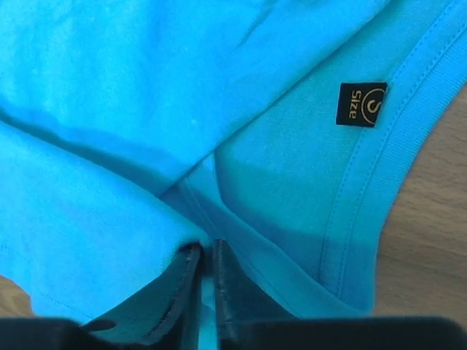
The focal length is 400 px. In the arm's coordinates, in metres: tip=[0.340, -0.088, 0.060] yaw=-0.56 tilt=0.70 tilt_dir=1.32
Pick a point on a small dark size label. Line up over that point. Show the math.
Small dark size label: pixel (361, 99)
Going straight down, the gripper lands at: (226, 230)
Offset right in the image ≈ 0.053 m
Offset up in the image ≈ 0.055 m
Image right, in the arm's axes = (cos(yaw), sin(yaw)) = (cos(-0.56), sin(-0.56)) = (0.847, -0.531)
Image up, in the arm's axes = (-sin(yaw), cos(yaw)) = (0.531, 0.847)
Move = offset right · image right + offset up · image up = 0.053 · (0.847, -0.531) + 0.055 · (0.531, 0.847) = (0.074, 0.018) m
Target = tip + move = (0.340, -0.088) + (0.074, 0.018) = (0.414, -0.070) m
Length of the move = √(0.074² + 0.018²) = 0.076 m
Lined up to begin with (within 0.02 m)? 0.076 ≥ 0.02, so no
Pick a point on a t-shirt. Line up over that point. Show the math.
T-shirt: pixel (109, 112)
Going straight down, the gripper lands at: (226, 230)
Offset right in the image ≈ -0.053 m
Offset up in the image ≈ 0.052 m
Image right, in the arm's axes = (cos(yaw), sin(yaw)) = (cos(-0.56), sin(-0.56)) = (0.847, -0.531)
Image up, in the arm's axes = (-sin(yaw), cos(yaw)) = (0.531, 0.847)
Move = offset right · image right + offset up · image up = -0.053 · (0.847, -0.531) + 0.052 · (0.531, 0.847) = (-0.017, 0.072) m
Target = tip + move = (0.340, -0.088) + (-0.017, 0.072) = (0.323, -0.016) m
Length of the move = √((-0.017)² + 0.072²) = 0.074 m
Lined up to begin with (within 0.02 m)? 0.074 ≥ 0.02, so no
